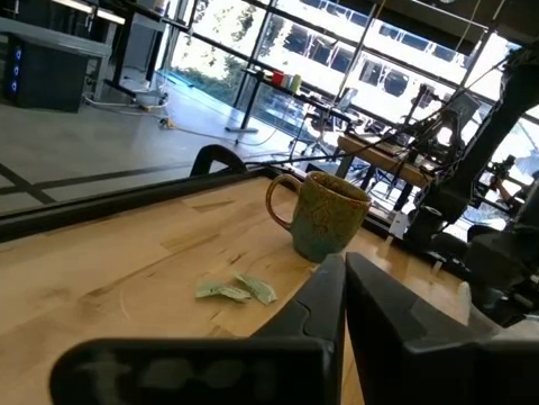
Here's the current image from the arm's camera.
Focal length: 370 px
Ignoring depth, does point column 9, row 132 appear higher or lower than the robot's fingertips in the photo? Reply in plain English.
Point column 9, row 132 is higher in the photo.
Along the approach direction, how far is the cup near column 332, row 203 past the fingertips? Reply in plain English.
0.37m from the fingertips.
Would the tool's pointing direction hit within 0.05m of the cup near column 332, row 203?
No.
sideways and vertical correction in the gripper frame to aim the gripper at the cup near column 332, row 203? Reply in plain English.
It's 0.01m to the right and 0.11m down.
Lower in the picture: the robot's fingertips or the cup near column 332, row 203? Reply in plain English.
The robot's fingertips are lower in the picture.
